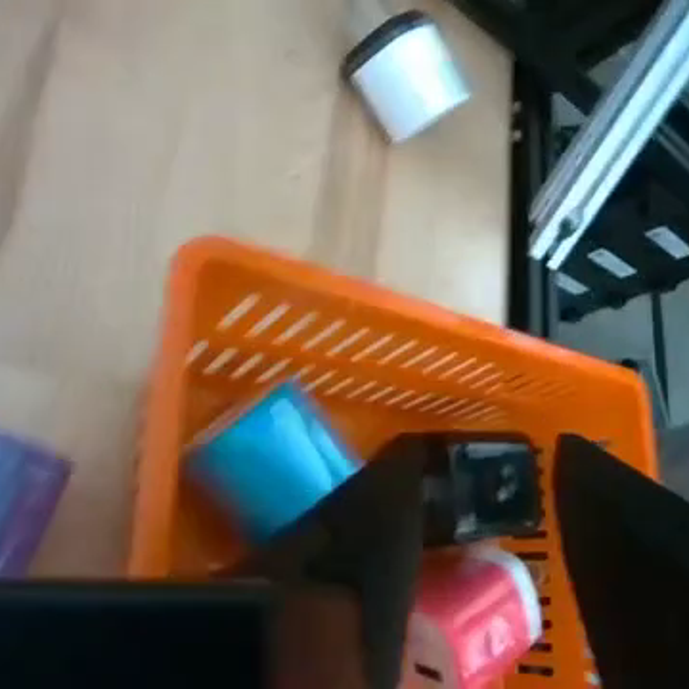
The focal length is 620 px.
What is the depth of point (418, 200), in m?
0.240
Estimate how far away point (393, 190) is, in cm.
23.2
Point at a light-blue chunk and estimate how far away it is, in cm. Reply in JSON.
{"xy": [266, 460], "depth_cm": 13.1}
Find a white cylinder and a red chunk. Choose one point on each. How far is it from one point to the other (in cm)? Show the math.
White cylinder: pixel (408, 75), depth: about 21.1 cm
Red chunk: pixel (471, 603), depth: about 15.0 cm
Offset across the image: about 15.7 cm
Depth offset = 21.1 - 15.0 = 6.1 cm
Distance = sqrt(offset across the image^2 + depth offset^2) = sqrt(15.7^2 + 6.1^2) = 16.8 cm
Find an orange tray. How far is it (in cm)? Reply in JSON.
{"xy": [222, 288], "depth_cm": 11.4}
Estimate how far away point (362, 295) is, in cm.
12.5
